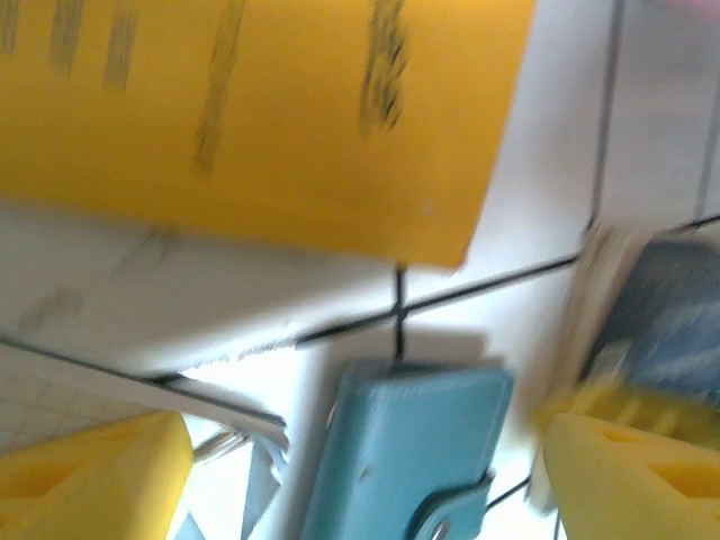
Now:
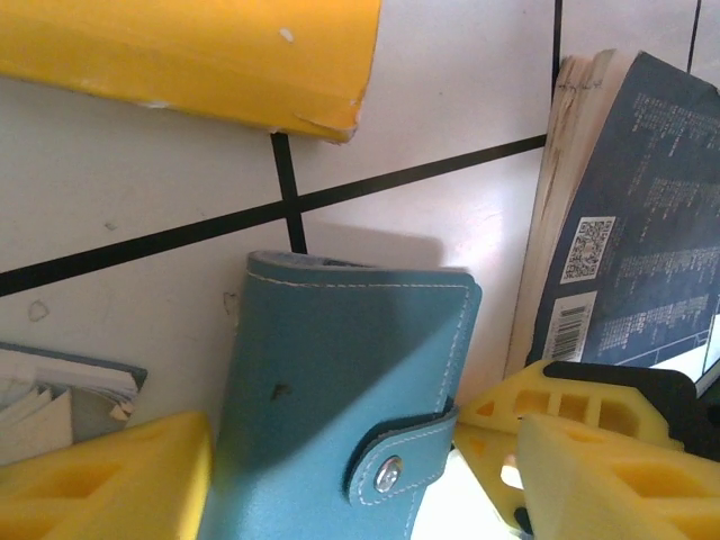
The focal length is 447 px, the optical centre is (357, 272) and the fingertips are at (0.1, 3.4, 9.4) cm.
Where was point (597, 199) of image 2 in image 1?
[617, 330]
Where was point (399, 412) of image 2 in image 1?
[448, 482]
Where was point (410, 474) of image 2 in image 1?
[456, 533]
